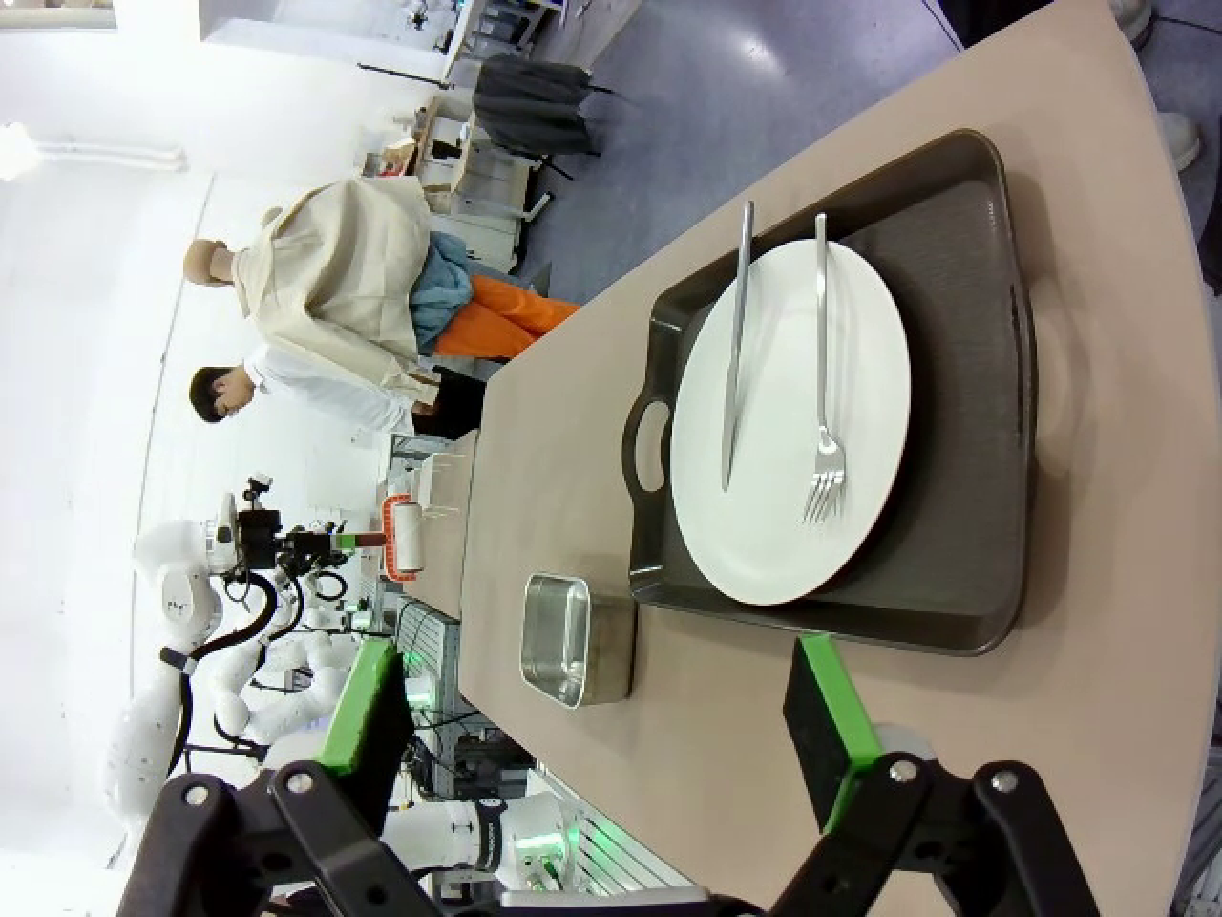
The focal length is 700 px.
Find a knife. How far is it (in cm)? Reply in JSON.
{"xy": [749, 209], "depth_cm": 50.7}
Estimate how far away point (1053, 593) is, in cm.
29.2
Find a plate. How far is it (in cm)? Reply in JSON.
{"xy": [749, 539], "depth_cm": 49.6}
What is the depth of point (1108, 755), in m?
0.244
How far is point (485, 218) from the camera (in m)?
4.044
